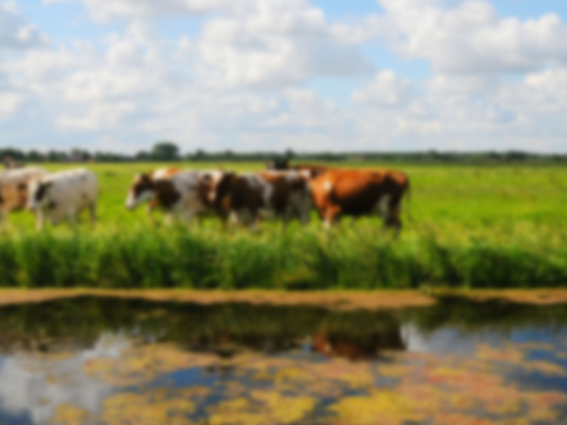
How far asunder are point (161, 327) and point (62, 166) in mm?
73967

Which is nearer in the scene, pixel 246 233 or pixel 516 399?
pixel 516 399

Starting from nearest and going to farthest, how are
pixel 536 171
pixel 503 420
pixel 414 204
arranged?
pixel 503 420, pixel 414 204, pixel 536 171

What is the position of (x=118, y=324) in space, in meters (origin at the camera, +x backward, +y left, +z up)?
(-8.59, 2.01, -1.37)

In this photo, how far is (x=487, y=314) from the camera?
8985 millimetres

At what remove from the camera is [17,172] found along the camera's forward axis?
57.2 ft

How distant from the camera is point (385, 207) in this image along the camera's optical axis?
1538 centimetres

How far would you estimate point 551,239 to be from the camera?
11392 millimetres

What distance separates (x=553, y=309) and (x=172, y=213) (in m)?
8.94

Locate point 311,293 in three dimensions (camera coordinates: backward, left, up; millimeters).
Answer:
(-10305, -410, -1204)

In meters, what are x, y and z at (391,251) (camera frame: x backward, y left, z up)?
(-10.78, -1.67, -0.61)

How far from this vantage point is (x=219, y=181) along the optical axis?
15268 mm

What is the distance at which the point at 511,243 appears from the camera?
11057 millimetres

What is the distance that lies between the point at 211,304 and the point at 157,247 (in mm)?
1764

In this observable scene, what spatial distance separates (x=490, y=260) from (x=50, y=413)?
7234mm

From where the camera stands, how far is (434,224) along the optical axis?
46.3 feet

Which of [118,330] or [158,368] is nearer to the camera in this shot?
[158,368]

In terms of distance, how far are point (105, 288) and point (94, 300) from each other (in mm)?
865

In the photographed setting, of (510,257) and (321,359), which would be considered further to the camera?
(510,257)

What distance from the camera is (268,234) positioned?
1206 centimetres

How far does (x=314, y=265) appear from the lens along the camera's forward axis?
10.7 m

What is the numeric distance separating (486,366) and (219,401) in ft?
8.64

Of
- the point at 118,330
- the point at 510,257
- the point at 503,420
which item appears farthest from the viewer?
the point at 510,257
